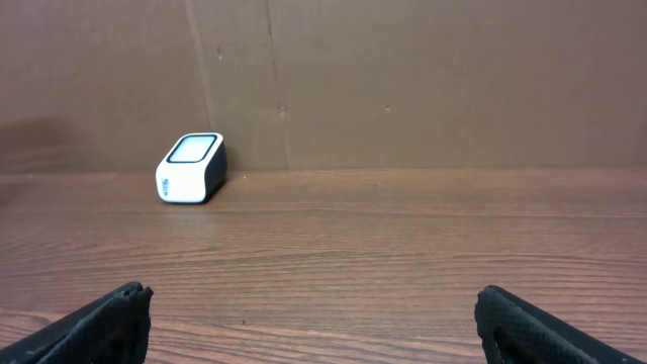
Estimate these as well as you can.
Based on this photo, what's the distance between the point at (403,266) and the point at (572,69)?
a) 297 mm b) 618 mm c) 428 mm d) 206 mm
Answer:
c
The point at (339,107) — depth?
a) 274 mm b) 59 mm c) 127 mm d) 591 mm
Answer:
d
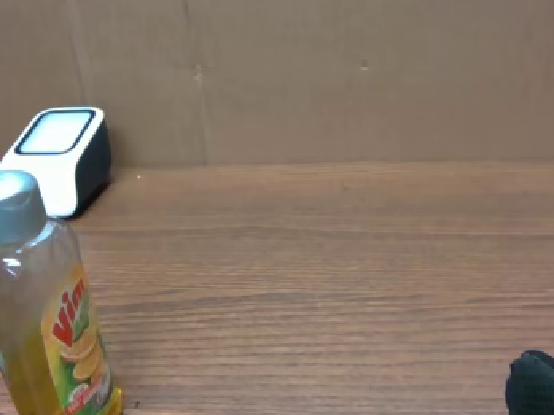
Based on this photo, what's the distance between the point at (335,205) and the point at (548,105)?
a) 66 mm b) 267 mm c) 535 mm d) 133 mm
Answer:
b
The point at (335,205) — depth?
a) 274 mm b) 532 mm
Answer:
b
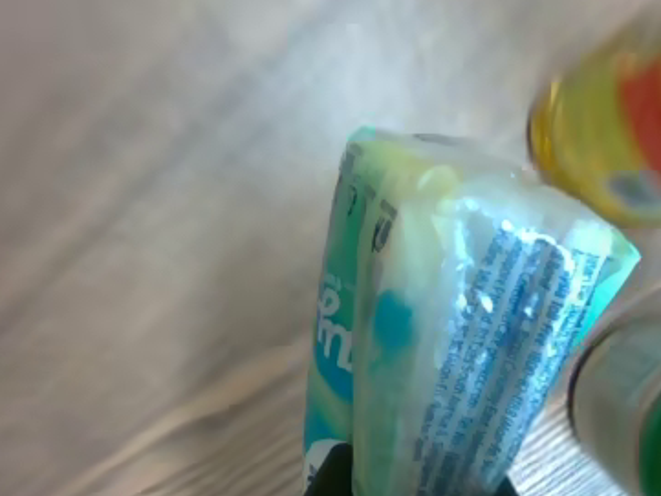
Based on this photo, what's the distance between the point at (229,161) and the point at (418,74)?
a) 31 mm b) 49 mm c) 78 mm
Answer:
c
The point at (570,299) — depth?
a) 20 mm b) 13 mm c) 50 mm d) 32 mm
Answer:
c
